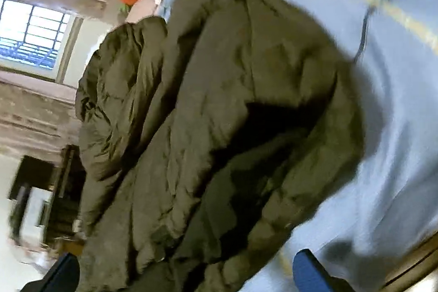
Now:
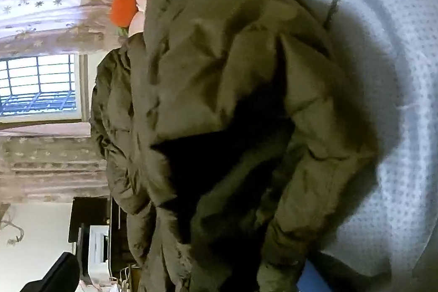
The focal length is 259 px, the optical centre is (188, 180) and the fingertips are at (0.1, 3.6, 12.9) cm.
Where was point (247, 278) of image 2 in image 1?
[241, 235]
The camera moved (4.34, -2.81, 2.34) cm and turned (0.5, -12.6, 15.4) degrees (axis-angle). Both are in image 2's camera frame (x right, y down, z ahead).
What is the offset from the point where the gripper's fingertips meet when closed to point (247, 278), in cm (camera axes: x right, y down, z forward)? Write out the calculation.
In image 1: (241, 235)
Lens distortion: small
With the camera's turn undone = (241, 235) rotated by (-0.5, 12.6, -15.4) degrees = (318, 216)
Shift in x = 318 - 247 = 71 px
Pixels from centre = 318 - 188 = 130 px
Depth = (focal length × move right - pixels from centre × move ahead) / shift = (259 × 4.34 - 130 × 2.34) / 71 = (1124.06 - 304.2) / 71 = 819.86 / 71 = 11.5 cm
Right of the camera ≈ 2.8 cm
Down from the camera ≈ 4.7 cm
Offset = (right, down, depth) - fingertips = (2.8, 4.7, 11.5) - (0.1, 3.6, 12.9) = (2.7, 1.1, -1.4) cm
Between the fingers? maybe
